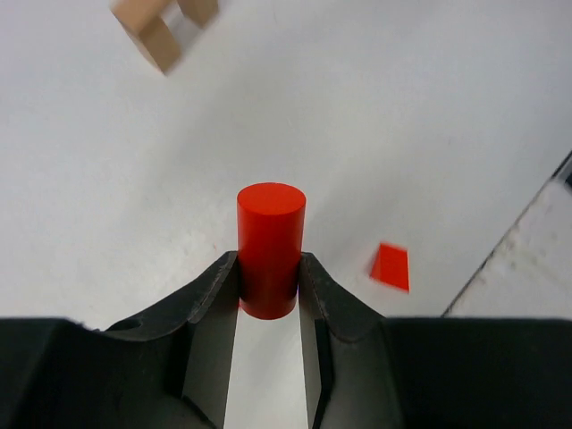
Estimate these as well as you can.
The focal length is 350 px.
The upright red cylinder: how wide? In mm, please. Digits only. 22
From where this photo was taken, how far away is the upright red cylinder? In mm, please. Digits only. 113
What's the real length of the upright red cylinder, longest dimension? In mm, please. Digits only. 54
